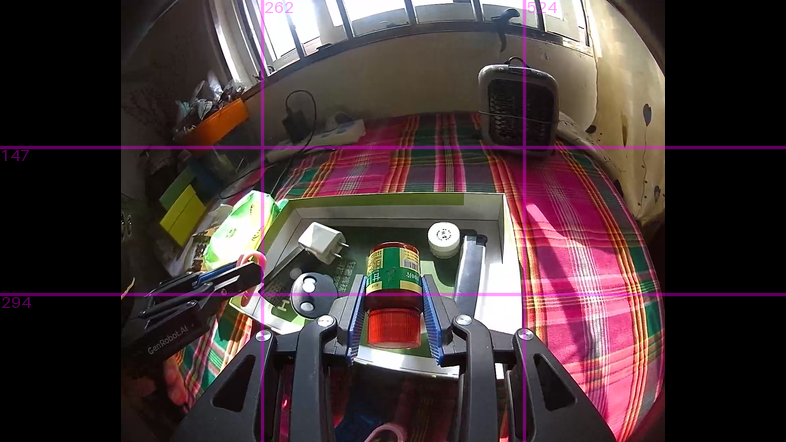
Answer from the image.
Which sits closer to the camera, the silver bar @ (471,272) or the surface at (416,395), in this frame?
The surface at (416,395).
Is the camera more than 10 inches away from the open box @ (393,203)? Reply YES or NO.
NO.
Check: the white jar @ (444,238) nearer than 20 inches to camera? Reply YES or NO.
YES.
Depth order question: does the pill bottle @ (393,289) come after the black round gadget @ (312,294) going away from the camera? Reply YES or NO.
NO.
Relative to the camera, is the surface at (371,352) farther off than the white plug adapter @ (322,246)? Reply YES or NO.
NO.
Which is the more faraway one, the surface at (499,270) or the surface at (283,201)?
The surface at (283,201).
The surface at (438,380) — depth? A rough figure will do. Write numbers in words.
Five inches.
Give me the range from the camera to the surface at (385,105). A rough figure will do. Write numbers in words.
Seventeen inches.
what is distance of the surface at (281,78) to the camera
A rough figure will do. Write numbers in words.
Fifteen inches.
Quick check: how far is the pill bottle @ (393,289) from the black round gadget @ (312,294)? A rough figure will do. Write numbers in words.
Four inches.
